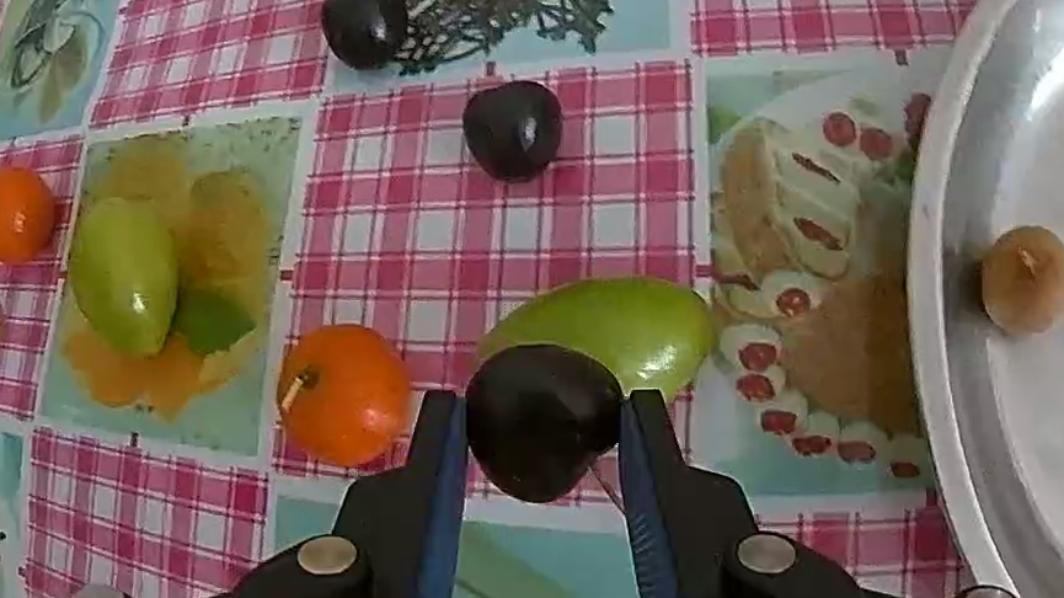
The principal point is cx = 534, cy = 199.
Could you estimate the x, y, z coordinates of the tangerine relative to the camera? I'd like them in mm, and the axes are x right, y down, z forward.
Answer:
(-47, 44, 181)
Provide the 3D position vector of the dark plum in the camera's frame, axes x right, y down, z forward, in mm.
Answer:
(2, 36, 123)
